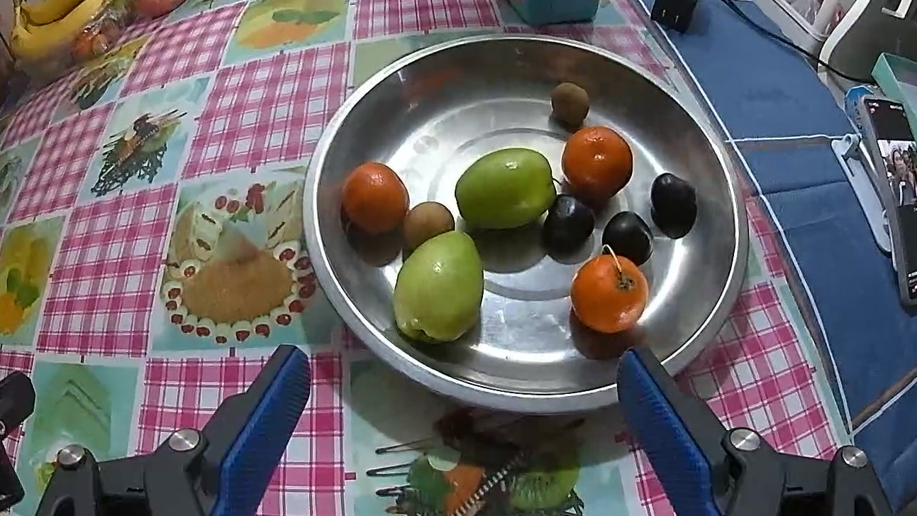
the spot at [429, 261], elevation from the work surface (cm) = 3.4
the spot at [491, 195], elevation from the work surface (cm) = 3.0
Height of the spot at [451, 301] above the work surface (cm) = 3.2
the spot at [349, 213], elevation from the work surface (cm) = 2.1
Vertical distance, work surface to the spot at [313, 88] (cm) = 0.0
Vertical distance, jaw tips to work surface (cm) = 7.1
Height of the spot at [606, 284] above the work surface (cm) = 3.0
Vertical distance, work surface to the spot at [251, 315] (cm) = 0.0
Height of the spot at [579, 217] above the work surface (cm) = 1.8
